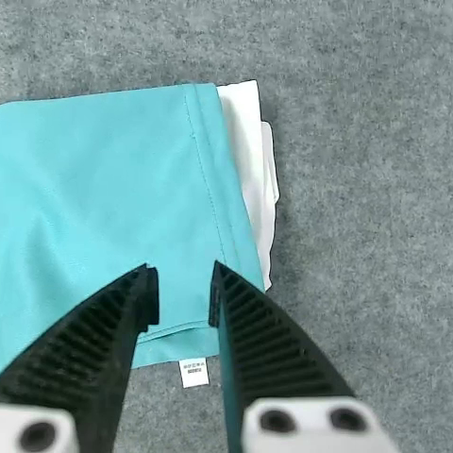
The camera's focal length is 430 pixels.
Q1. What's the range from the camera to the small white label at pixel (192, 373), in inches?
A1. 8.8 in, roughly.

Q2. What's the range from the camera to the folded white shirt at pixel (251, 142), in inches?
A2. 9.8 in, roughly.

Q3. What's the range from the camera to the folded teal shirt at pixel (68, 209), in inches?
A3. 8.8 in, roughly.

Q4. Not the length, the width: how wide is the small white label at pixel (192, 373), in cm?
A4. About 1.4 cm.

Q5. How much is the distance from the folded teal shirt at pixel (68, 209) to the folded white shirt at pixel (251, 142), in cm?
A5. Around 11.0 cm, point to point.

